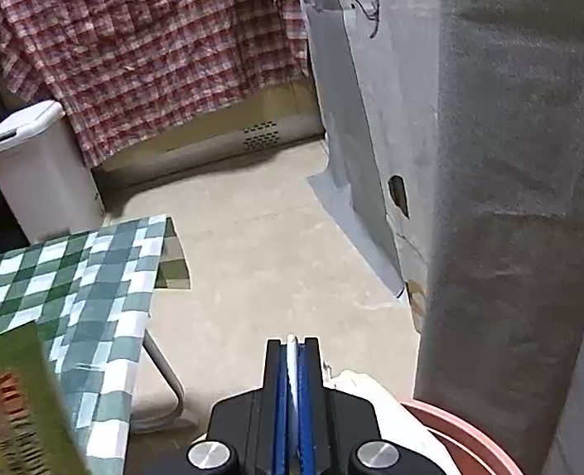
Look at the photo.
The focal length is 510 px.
Input: From the camera, how far is the round pink plastic bin @ x=481, y=457?
Options: 40.3 centimetres | 27.7 centimetres
Output: 27.7 centimetres
Input: How much farther off is pixel x=138, y=79 than pixel x=379, y=32?
Options: 67.5 centimetres | 321.8 centimetres | 147.4 centimetres | 702.6 centimetres
Output: 67.5 centimetres
Input: Is pixel x=212, y=310 further away from the camera than pixel x=336, y=186?
Options: Yes | No
Output: No
Input: What's the straight distance from pixel x=212, y=310 over to the round pink plastic bin @ x=481, y=457?
Options: 179.7 centimetres | 109.7 centimetres | 67.0 centimetres | 294.4 centimetres
Output: 67.0 centimetres
Input: What is the distance between the camera and pixel x=444, y=356?
Options: 26.9 centimetres | 39.9 centimetres | 18.2 centimetres
Output: 39.9 centimetres
Input: What's the camera depth reading for pixel x=241, y=158?
Options: 245.2 centimetres | 140.8 centimetres | 80.9 centimetres
Output: 140.8 centimetres
Input: Depth to pixel x=221, y=363, please.
Options: 78.3 centimetres | 38.6 centimetres
Output: 78.3 centimetres
Input: Can you measure pixel x=221, y=363 to pixel x=336, y=186?
Options: 25.6 centimetres | 52.7 centimetres
Output: 52.7 centimetres
